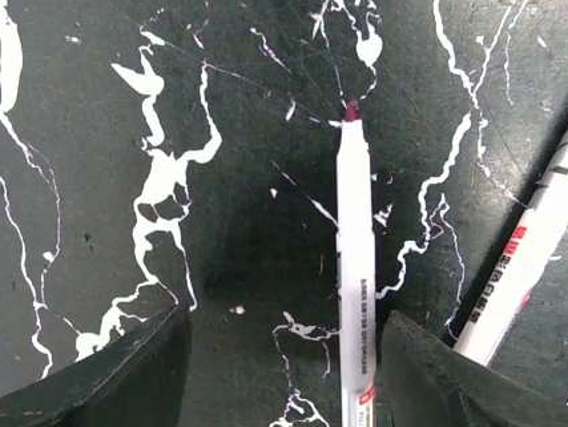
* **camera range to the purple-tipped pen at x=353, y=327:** 0.14 metres
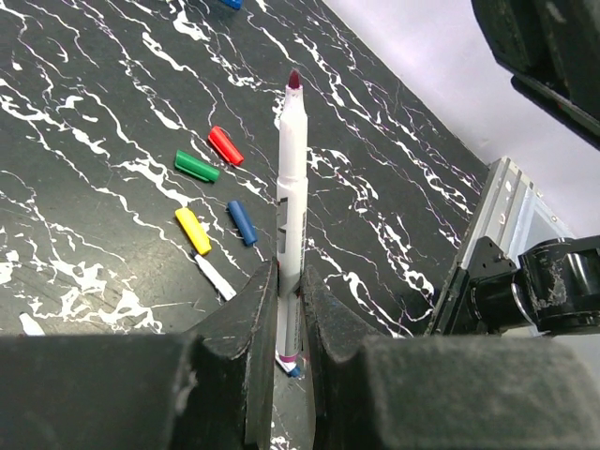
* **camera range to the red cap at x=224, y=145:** 0.35 metres
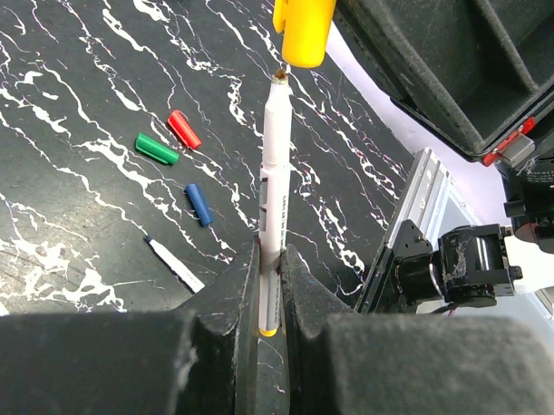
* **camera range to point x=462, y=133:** 0.11 metres
